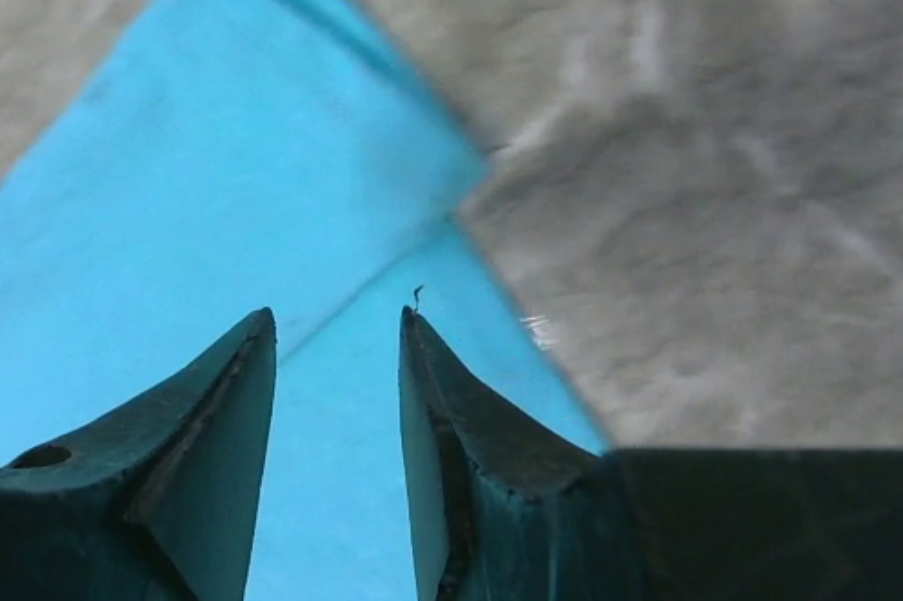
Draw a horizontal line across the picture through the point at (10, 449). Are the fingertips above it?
Yes.
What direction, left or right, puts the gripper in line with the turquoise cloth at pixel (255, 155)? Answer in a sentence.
The side of the gripper that the turquoise cloth is on is the left.
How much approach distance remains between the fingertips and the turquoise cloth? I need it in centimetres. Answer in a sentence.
The forward distance from the fingertips along the tool axis to the turquoise cloth is 6.0 centimeters.
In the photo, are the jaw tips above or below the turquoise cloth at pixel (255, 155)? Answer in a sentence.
In the photo, the jaw tips are below the turquoise cloth at pixel (255, 155).
